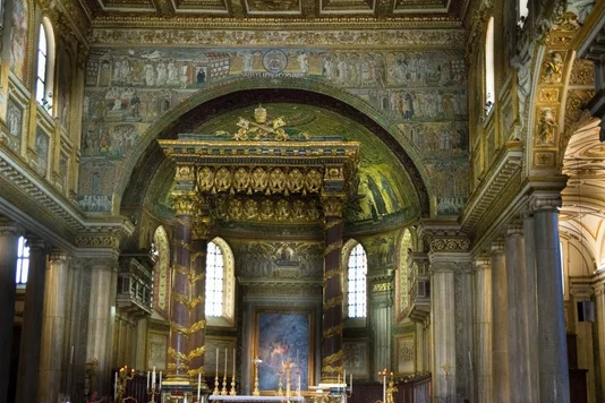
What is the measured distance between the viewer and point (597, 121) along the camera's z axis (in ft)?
74.5

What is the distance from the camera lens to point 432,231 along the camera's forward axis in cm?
2772

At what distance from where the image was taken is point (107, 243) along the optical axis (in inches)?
1095

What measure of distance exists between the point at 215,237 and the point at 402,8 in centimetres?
1380

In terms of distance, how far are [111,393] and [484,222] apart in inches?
477

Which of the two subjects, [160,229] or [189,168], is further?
[160,229]

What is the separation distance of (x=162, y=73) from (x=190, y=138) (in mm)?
4051

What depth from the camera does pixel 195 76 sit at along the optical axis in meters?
28.7

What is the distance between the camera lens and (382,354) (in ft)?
117

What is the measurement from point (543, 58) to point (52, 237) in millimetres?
14160

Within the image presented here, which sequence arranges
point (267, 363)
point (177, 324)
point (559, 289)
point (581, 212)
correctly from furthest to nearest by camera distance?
1. point (267, 363)
2. point (581, 212)
3. point (177, 324)
4. point (559, 289)

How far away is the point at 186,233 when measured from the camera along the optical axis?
25.9m

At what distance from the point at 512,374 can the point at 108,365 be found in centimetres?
1210

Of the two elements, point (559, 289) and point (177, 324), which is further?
point (177, 324)

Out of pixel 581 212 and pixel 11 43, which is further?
pixel 581 212

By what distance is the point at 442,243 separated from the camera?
1096 inches

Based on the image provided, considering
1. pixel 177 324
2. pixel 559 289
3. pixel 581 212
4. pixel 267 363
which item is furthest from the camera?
pixel 267 363

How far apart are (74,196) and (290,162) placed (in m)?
6.82

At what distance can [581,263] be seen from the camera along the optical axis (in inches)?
1304

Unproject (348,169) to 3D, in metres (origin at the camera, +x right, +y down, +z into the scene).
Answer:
(1.28, -0.90, 26.04)

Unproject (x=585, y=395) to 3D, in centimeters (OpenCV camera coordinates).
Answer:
(937, 644, 3105)

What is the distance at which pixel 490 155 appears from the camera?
2466 cm

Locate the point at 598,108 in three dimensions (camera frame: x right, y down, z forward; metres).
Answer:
(4.57, -1.44, 14.44)
